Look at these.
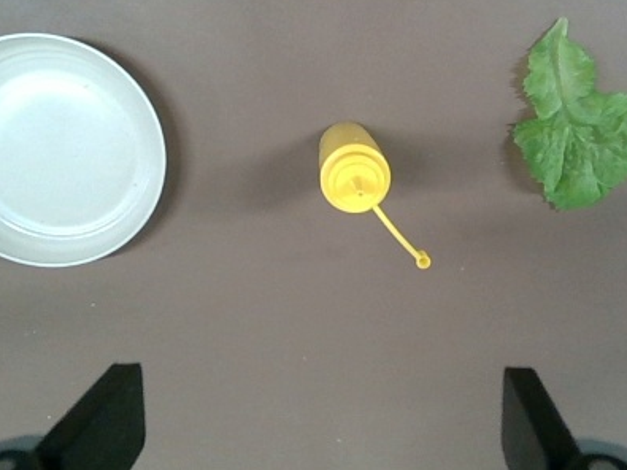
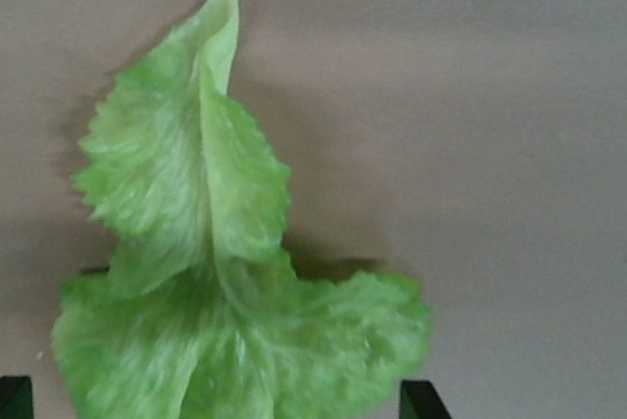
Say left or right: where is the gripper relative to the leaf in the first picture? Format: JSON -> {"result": "left"}
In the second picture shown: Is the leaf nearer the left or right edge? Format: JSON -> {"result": "left"}
